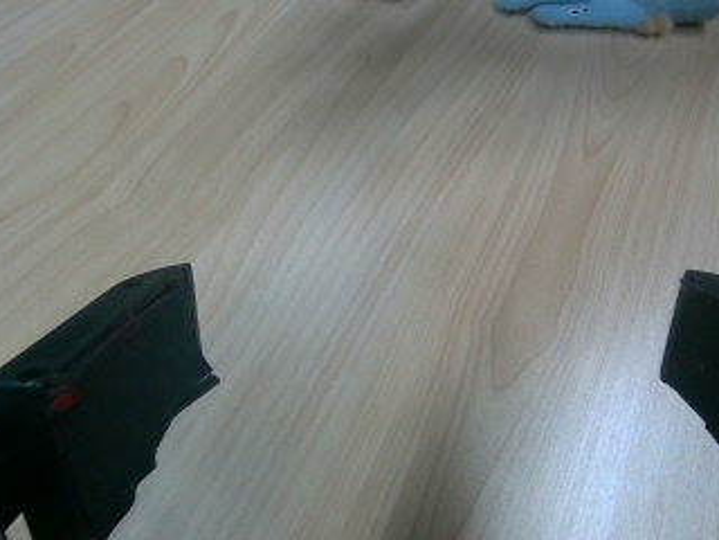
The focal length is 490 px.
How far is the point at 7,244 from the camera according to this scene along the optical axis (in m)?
0.215

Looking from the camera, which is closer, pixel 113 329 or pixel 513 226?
pixel 113 329

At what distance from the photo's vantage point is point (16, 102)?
263 millimetres

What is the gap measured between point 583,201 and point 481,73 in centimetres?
9.7

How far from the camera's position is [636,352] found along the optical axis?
0.580ft

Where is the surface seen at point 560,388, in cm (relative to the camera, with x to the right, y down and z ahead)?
(7.2, 4.2, 17.1)

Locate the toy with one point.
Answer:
(610,12)

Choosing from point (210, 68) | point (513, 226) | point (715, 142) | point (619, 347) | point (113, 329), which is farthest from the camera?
point (210, 68)

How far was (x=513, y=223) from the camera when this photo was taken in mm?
210

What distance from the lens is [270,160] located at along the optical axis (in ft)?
0.769

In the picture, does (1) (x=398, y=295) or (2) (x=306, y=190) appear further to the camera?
(2) (x=306, y=190)

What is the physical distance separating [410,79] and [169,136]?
12.7cm

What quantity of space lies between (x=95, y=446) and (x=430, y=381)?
0.127 meters

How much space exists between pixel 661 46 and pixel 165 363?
1.042ft

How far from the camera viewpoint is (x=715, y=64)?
10.30 inches

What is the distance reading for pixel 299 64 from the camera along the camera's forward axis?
27.2cm

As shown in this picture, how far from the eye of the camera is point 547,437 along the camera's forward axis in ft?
0.533

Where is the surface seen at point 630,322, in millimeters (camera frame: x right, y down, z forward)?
(105, 20, 183)
